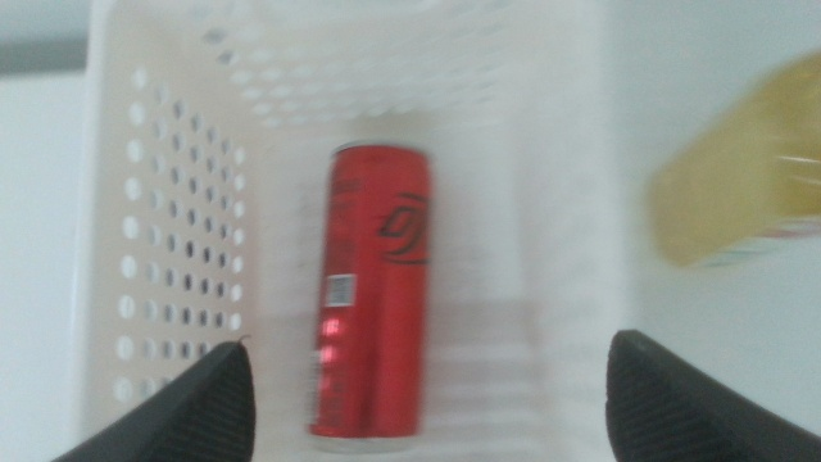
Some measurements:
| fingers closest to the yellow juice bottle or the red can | the red can |
